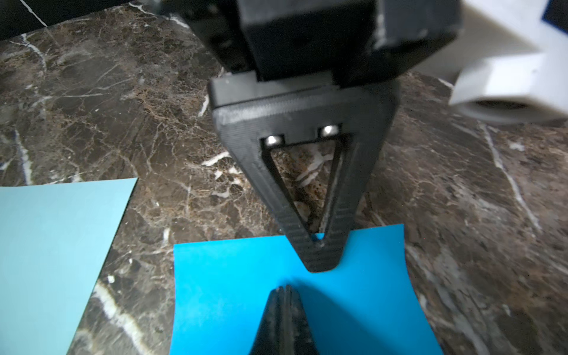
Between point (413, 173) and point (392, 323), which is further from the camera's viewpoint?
point (413, 173)

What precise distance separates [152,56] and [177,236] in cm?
23.7

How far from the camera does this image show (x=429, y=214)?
12.0 cm

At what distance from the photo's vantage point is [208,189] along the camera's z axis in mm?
139

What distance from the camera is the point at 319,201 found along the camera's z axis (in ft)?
0.423

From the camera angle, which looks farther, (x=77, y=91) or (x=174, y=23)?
(x=174, y=23)

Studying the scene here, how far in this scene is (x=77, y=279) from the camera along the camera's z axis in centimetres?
11.2

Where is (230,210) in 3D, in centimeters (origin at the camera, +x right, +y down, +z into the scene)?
(-3.3, 1.7, 13.0)

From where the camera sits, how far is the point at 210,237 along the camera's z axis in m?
0.121

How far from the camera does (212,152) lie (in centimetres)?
15.7

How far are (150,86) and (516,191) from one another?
1.042 ft

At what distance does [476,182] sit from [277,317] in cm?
14.8

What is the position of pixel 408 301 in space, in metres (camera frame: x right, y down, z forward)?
(0.062, 0.054, 0.096)

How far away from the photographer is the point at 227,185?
0.140 m

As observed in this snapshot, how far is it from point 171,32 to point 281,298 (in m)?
0.348

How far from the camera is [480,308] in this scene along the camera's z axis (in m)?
0.095

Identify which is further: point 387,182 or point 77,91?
point 77,91

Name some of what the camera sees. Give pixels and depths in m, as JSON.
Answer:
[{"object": "marble-patterned tabletop", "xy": [122, 108], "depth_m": 0.195}, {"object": "blue paper", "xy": [234, 292], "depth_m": 0.099}]
